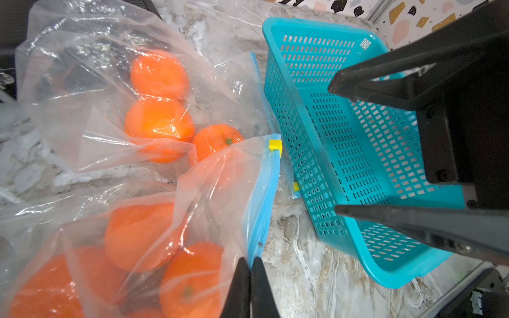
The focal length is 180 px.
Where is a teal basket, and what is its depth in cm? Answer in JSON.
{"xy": [352, 145], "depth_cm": 36.8}
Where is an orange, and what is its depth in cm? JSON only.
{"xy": [159, 78], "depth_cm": 20.9}
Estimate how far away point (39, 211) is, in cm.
18.6
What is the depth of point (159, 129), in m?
0.183
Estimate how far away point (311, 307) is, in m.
0.236
